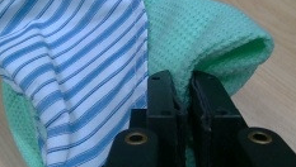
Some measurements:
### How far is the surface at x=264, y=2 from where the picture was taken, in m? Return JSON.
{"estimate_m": 0.268}

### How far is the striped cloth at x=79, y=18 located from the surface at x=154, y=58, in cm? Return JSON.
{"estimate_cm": 5.2}

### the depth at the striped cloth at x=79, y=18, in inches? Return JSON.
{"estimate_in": 5.7}

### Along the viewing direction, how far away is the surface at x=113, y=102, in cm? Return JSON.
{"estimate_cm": 11.8}

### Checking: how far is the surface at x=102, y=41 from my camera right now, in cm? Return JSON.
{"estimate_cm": 13.6}

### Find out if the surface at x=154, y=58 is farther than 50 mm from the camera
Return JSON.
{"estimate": true}

